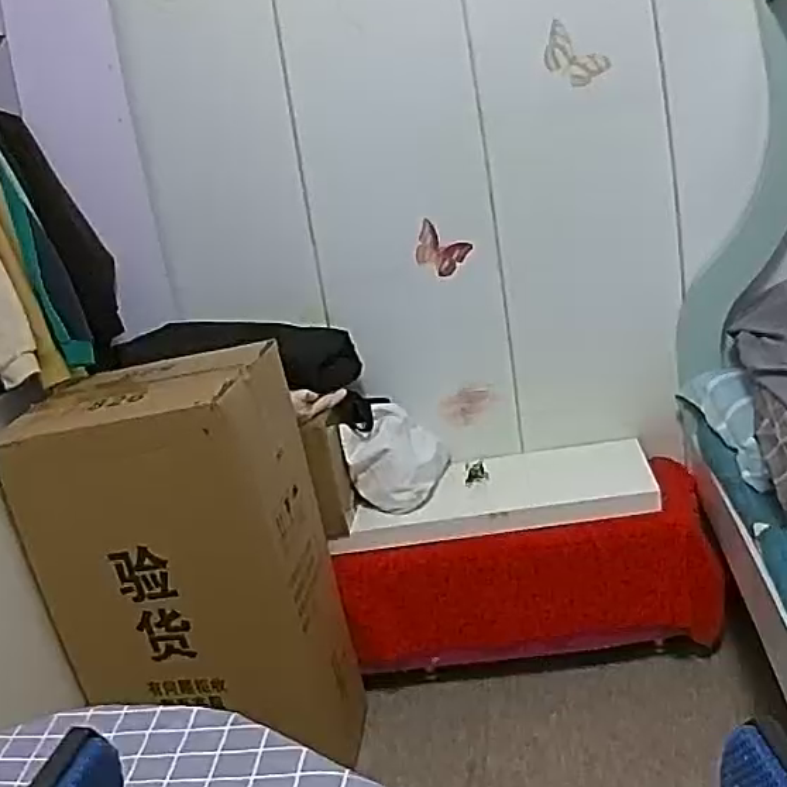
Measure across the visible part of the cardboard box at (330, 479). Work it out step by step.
True size ≈ 24.5 cm
Edge pixels: (317, 420), (344, 536)
Size in pixels = sqrt((344 - 317)^2 + (536 - 420)^2) = 119 px
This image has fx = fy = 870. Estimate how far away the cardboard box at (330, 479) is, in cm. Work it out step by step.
Depth = focal length * true size / size in pixels = 870 * 24.5 / 119 = 179.1 cm
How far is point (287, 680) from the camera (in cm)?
147.4
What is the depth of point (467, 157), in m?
1.753
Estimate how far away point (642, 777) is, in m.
1.518
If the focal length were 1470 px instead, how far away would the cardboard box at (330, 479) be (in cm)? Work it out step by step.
Depth = focal length * true size / size in pixels = 1470 * 24.5 / 119 = 302.6 cm
